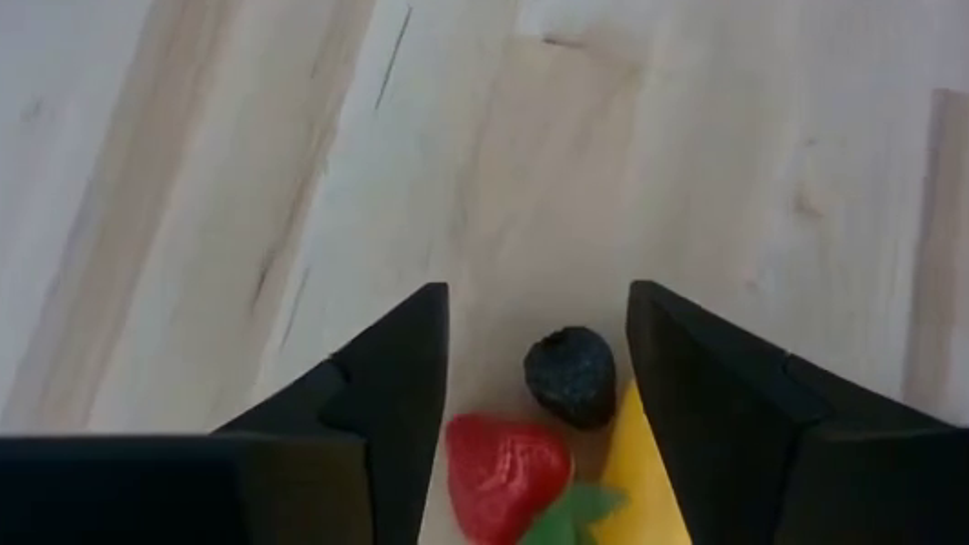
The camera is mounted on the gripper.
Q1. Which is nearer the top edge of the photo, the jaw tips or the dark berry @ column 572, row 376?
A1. the jaw tips

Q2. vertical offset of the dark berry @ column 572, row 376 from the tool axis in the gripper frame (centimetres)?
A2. down: 3.4

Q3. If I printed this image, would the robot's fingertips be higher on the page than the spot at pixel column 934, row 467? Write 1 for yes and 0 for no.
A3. 1

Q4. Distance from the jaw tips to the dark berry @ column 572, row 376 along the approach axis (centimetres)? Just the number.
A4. 2.9

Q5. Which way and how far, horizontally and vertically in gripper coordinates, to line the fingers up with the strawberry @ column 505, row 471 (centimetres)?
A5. left: 0.8, down: 4.8

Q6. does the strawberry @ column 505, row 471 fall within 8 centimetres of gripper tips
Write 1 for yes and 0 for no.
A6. 1

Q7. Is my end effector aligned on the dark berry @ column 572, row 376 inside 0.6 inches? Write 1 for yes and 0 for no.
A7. 0

